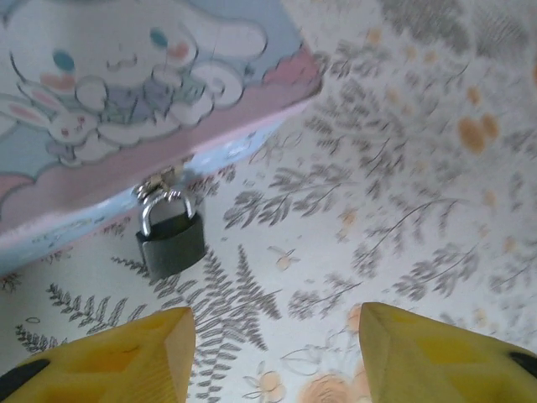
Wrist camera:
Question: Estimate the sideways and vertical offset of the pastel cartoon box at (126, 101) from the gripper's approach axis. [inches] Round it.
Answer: 2 inches to the left, 2 inches up

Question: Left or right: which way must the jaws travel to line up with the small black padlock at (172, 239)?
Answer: left

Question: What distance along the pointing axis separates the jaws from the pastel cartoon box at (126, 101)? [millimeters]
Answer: approximately 48 millimeters

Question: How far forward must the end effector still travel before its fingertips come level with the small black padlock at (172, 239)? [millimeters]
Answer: approximately 60 millimeters

